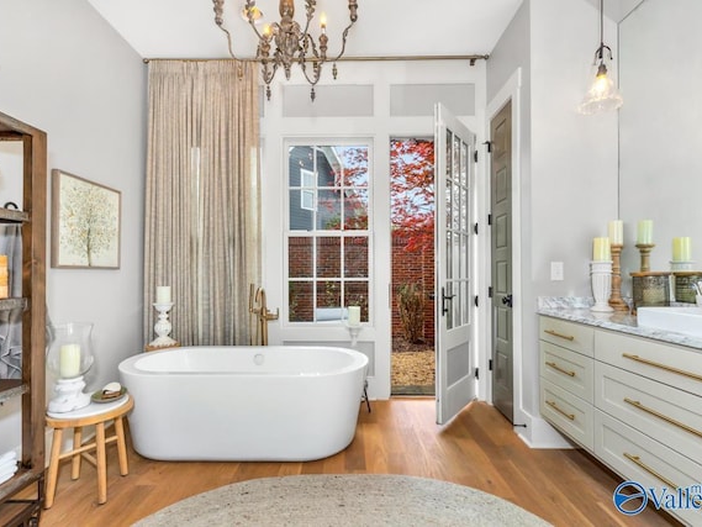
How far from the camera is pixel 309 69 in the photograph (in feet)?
11.2

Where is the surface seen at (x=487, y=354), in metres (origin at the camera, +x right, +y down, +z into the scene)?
(1.14, 0.76, 3.35)

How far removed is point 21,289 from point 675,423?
2757 millimetres

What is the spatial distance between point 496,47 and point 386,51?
0.86 meters

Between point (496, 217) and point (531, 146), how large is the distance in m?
0.69

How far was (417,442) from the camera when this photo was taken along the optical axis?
103 inches

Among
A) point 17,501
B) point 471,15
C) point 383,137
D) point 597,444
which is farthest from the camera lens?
point 383,137

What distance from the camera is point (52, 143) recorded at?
2.34 metres

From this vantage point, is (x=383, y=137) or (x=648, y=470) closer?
(x=648, y=470)

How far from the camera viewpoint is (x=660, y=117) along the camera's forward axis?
2354 mm

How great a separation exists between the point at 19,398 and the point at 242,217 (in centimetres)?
180

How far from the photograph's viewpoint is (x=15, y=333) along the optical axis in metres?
1.84

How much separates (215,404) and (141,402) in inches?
16.8

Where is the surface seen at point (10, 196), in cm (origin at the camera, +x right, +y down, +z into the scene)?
(-174, -34, 203)

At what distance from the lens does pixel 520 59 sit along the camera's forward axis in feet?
9.04

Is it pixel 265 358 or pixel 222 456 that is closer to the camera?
pixel 222 456

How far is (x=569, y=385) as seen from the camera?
2.26 metres

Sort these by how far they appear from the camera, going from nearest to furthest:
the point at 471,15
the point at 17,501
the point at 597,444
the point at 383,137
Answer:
the point at 17,501, the point at 597,444, the point at 471,15, the point at 383,137

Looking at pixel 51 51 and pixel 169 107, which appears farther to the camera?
pixel 169 107

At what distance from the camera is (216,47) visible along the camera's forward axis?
3.19 meters

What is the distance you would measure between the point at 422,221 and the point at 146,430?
4.08 meters

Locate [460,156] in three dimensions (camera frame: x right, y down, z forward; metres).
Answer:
(0.87, -0.85, 3.20)

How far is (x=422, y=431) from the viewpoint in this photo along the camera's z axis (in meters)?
2.80
